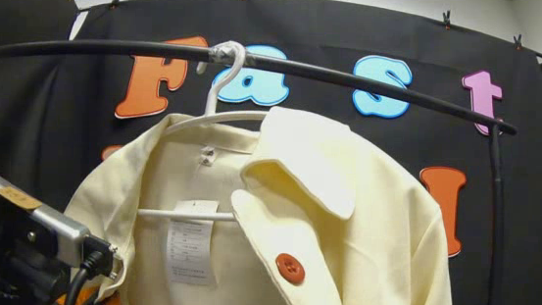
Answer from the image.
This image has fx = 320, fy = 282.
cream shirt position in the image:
<222, 299>
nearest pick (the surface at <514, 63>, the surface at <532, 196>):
the surface at <532, 196>
